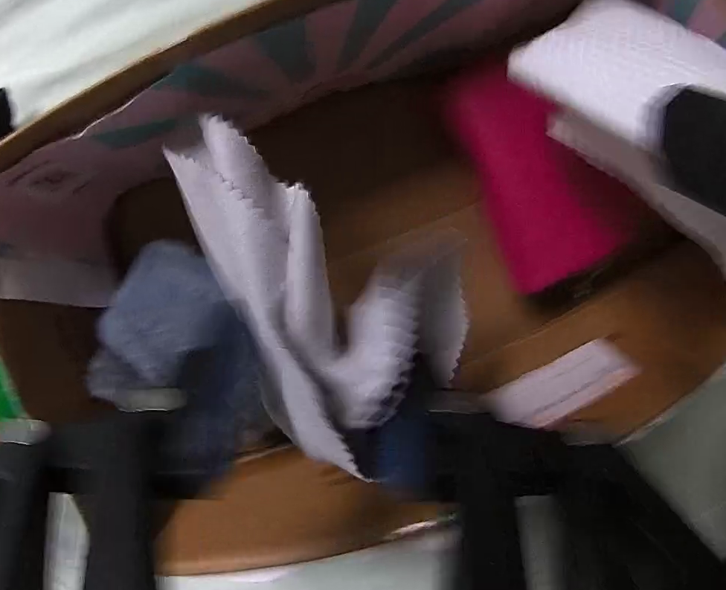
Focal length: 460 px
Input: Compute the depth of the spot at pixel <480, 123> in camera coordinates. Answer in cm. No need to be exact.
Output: Roughly 19 cm from the viewpoint.
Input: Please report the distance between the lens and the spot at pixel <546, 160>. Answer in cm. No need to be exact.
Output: It's 19 cm away.
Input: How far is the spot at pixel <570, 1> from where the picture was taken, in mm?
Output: Somewhere near 158 mm.
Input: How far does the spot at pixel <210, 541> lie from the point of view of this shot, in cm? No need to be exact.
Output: Roughly 17 cm from the viewpoint.
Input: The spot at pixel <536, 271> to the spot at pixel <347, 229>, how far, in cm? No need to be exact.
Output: ~10 cm
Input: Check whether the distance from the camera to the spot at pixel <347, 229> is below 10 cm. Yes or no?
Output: No
